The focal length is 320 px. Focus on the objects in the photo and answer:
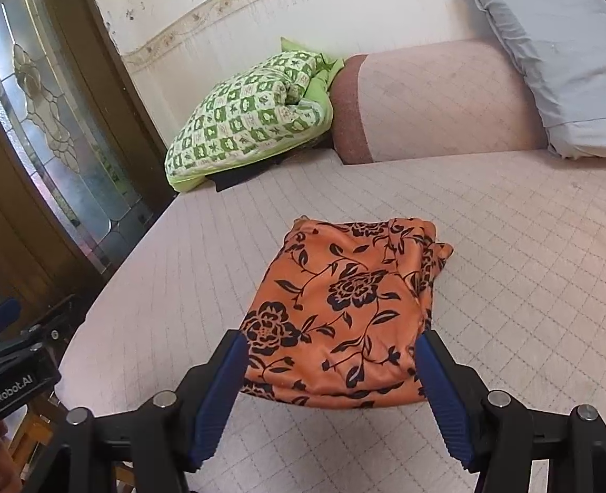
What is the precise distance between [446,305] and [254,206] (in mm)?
498

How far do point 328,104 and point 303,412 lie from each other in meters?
0.645

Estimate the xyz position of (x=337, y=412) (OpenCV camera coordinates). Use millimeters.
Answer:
(34, 175, 309)

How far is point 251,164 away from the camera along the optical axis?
0.817 meters

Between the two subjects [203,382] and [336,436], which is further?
[336,436]

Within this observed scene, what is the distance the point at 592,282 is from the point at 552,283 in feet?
0.196

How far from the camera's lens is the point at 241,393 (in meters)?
0.367

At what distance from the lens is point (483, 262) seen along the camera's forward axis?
1.278 ft

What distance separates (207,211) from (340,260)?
1.630ft

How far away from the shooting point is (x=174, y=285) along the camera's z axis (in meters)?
0.607

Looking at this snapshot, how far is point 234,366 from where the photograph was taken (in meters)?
0.104

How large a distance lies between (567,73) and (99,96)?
1.480m

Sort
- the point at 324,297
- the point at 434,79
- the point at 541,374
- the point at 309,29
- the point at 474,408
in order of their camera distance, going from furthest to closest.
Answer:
the point at 309,29, the point at 434,79, the point at 324,297, the point at 541,374, the point at 474,408

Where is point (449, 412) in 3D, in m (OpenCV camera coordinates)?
(0.042, 0.049, 0.078)

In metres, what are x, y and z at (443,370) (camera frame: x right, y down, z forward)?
(0.043, 0.039, 0.088)

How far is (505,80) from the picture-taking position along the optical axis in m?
0.530

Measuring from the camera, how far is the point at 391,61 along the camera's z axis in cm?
68.8

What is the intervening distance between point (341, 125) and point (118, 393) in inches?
28.97

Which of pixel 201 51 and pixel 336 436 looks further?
pixel 201 51

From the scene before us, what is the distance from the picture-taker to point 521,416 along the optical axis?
6.1 centimetres

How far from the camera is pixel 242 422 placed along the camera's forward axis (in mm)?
335

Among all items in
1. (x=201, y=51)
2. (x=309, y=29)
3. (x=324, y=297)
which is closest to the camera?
(x=324, y=297)
